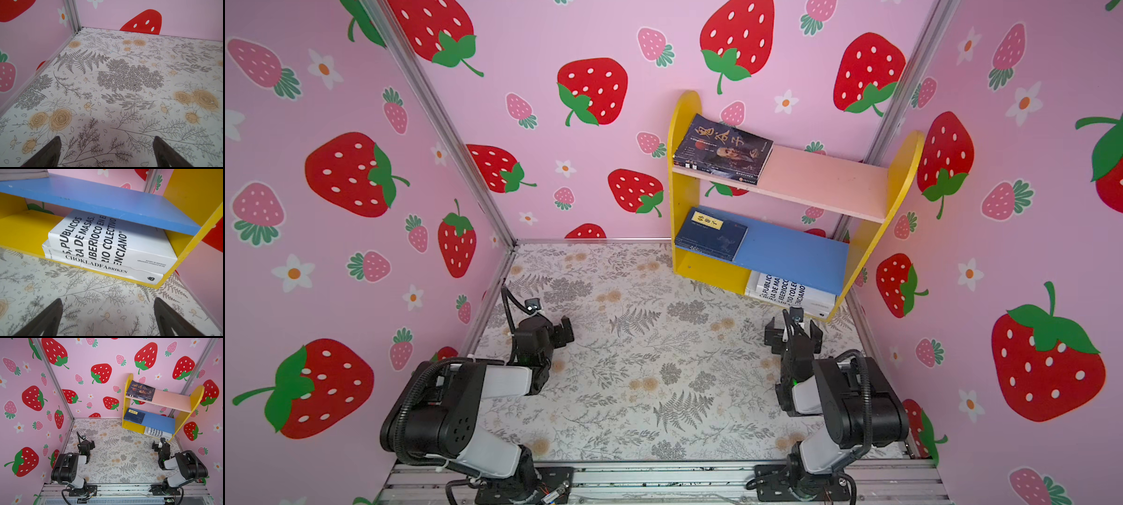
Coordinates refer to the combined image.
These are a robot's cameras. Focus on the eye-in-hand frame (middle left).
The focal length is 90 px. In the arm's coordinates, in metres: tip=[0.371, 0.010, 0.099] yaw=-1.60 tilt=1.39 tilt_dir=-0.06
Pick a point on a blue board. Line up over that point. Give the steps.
Blue board: at (91, 197)
Spot straight below the gripper: (99, 331)
Offset right in the image ~ -0.034 m
Offset up in the image ~ 0.127 m
Image right, in the arm's axes = (cos(yaw), sin(yaw)) = (cos(-1.60), sin(-1.60)) = (-0.029, -1.000)
Image up, in the arm's axes = (-sin(yaw), cos(yaw)) = (1.000, -0.029)
Move = offset right * image right + offset up * image up = -0.034 * (-0.029, -1.000) + 0.127 * (1.000, -0.029) = (0.128, 0.030) m
Goal = tip + move = (0.371, 0.010) + (0.128, 0.030) = (0.499, 0.040) m
Distance to move = sqrt(0.128**2 + 0.030**2) = 0.131 m
Already lined up (within 0.02 m)? 0.131 >= 0.02, so no
